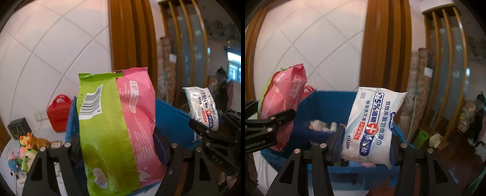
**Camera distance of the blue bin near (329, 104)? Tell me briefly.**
63.6 cm, roughly.

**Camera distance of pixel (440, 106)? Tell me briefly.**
85.1 cm, roughly.

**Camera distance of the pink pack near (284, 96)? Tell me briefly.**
9.0 cm, roughly.

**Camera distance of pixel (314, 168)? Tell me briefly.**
4.5 cm, roughly.

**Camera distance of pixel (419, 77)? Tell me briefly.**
86.9 cm, roughly.

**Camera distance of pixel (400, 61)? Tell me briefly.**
76.2 cm, roughly.

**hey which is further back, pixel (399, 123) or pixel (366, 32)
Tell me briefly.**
The farther one is pixel (399, 123).

